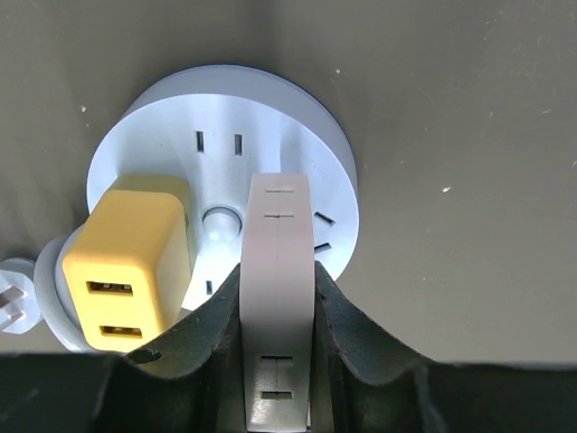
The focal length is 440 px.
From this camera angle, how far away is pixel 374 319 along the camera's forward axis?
0.753 feet

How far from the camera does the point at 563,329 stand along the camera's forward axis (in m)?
0.222

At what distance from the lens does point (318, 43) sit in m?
0.148

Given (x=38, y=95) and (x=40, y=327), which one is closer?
(x=38, y=95)

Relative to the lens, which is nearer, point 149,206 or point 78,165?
point 149,206

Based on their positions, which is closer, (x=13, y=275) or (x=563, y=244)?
(x=563, y=244)

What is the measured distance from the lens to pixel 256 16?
145 mm

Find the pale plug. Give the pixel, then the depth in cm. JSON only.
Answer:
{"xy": [277, 233], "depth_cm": 10.4}

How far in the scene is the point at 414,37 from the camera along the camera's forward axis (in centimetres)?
14.4

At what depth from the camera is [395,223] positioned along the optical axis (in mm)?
191

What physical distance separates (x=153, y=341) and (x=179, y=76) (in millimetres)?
100

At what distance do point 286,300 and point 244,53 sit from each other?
0.316ft

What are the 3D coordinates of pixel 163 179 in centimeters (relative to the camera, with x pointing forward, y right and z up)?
(14.6, -4.1, 1.2)

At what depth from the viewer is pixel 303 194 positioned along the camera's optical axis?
118 millimetres

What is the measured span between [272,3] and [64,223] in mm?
142

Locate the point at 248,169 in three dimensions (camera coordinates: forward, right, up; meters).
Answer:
(0.147, -0.013, 0.016)

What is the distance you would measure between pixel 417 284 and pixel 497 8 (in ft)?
0.410

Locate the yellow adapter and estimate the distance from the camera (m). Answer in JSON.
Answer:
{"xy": [126, 256], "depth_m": 0.116}

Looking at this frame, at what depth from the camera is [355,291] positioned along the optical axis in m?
0.219
